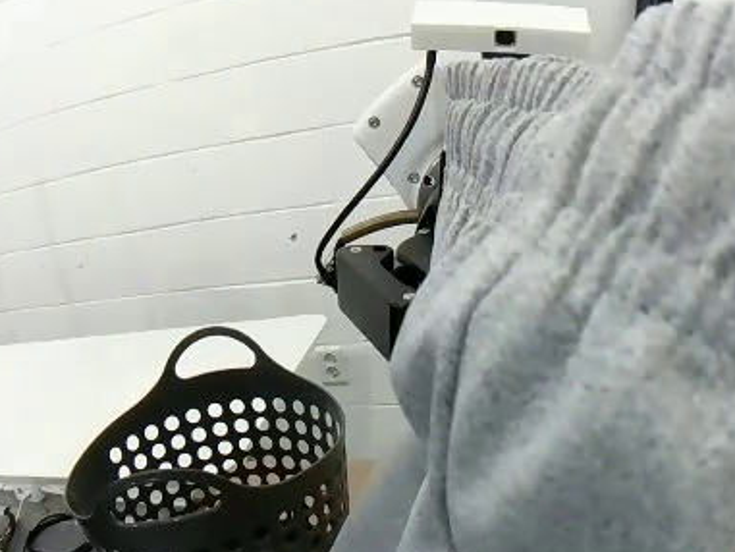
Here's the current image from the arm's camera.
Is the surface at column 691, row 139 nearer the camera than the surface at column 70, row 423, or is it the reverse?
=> the surface at column 691, row 139
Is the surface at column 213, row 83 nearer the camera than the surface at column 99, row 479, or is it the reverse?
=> the surface at column 99, row 479
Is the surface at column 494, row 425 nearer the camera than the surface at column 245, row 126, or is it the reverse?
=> the surface at column 494, row 425
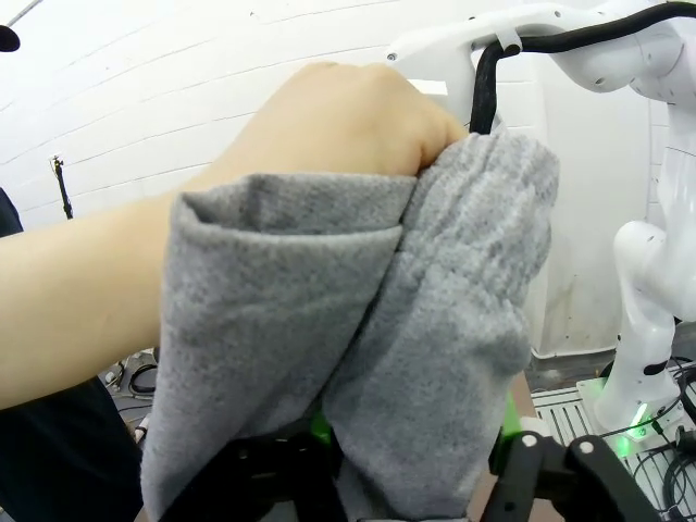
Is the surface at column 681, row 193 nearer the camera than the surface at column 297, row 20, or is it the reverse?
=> the surface at column 681, row 193
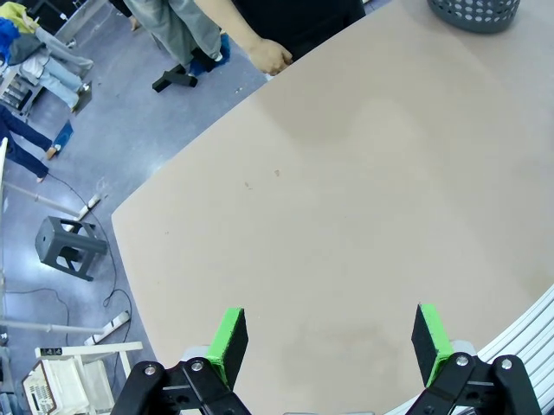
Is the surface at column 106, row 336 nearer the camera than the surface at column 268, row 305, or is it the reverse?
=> the surface at column 268, row 305
